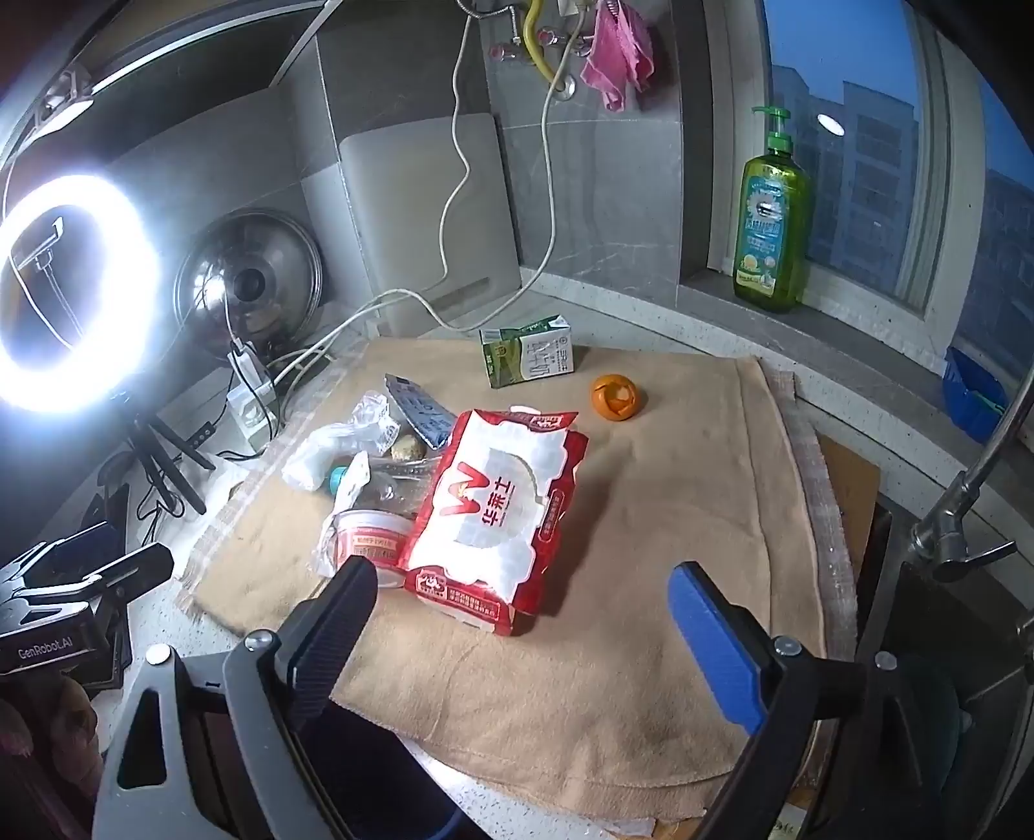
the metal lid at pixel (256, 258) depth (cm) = 55.2
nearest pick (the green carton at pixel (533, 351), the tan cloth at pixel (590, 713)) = tan cloth
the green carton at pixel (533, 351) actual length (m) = 0.105
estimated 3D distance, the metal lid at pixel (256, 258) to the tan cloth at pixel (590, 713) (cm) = 81.0
